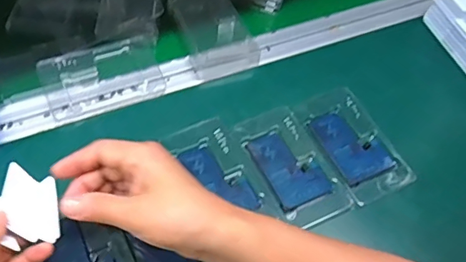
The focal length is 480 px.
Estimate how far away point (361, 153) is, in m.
0.50
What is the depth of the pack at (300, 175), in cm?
48.8
